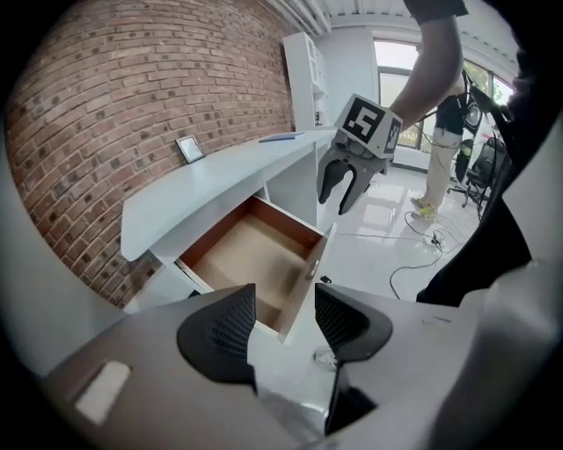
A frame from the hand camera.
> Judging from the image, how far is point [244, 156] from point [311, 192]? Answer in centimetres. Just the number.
59.1
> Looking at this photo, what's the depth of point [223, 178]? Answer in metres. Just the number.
0.236
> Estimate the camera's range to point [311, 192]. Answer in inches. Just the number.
35.3
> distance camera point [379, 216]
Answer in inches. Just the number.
44.8
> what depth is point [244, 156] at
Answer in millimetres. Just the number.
400
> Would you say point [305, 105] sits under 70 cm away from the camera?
no
